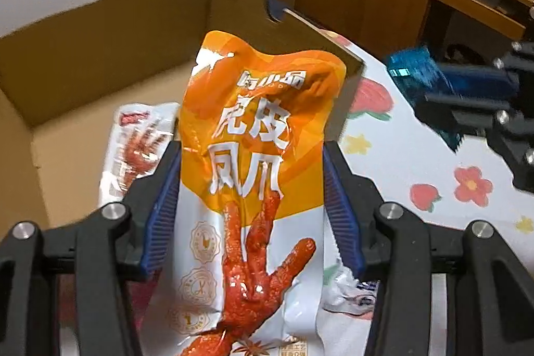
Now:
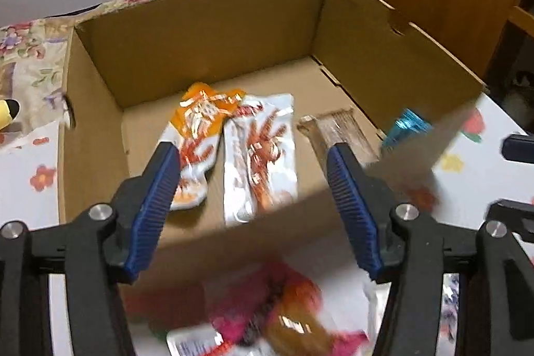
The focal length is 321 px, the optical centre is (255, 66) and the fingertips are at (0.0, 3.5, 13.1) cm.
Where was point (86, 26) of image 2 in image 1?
out of view
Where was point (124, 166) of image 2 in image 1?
[36, 181]
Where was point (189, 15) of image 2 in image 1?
[80, 30]
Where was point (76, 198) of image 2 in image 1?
out of view
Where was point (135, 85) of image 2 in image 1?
[41, 102]
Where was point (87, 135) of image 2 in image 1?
out of view
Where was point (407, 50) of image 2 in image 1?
[283, 36]
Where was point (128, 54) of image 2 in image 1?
[29, 73]
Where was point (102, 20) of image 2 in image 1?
[1, 43]
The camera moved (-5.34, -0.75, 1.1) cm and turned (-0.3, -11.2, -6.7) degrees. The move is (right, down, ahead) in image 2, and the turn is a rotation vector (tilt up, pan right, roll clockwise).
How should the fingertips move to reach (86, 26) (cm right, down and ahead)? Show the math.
In image 1: out of view, so can't triangulate
Depth: about 28.7 cm
Right of the camera: about -16.8 cm
Down from the camera: about -3.9 cm
Offset = (right, down, depth) - fingertips = (-16.8, -3.9, 28.7) - (0.0, 3.5, 13.1) = (-16.8, -7.4, 15.6) cm
Would closing now pinch that exact spot? no
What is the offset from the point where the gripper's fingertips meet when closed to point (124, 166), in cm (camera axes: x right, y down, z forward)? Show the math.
In image 1: (36, 181)
Lens distortion: too large to triangulate
Depth: about 28.5 cm
Right of the camera: about -12.8 cm
Down from the camera: about 9.9 cm
Offset = (right, down, depth) - fingertips = (-12.8, 9.9, 28.5) - (0.0, 3.5, 13.1) = (-12.8, 6.4, 15.4) cm
Would closing now pinch that exact spot? no
